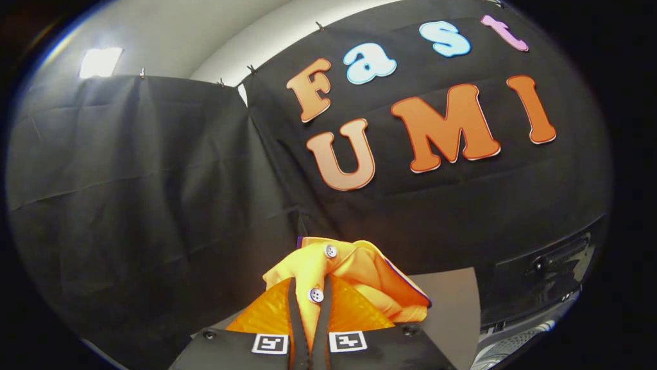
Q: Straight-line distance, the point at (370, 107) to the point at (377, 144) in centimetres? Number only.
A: 17.9
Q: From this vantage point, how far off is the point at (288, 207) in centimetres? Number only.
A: 101.1
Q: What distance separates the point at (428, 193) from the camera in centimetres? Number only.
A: 74.6
